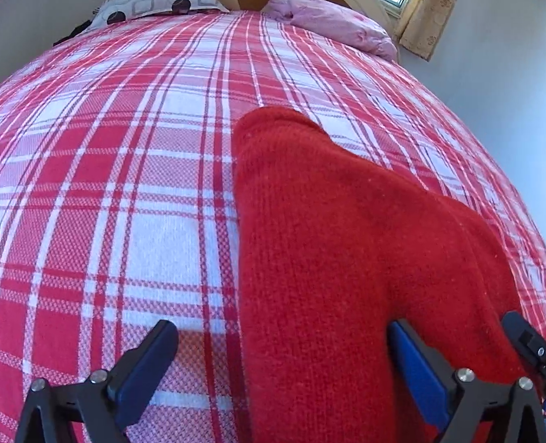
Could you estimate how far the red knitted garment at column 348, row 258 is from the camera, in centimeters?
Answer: ~10.3 centimeters
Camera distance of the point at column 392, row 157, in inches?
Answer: ~10.0 inches
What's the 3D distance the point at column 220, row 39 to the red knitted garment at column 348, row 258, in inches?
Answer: ~22.6 inches
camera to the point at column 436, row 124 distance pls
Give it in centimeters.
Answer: ~45.0 centimeters
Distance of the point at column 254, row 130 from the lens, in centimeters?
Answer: ~15.3 centimeters
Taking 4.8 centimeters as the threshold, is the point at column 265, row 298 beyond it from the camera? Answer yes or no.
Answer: yes
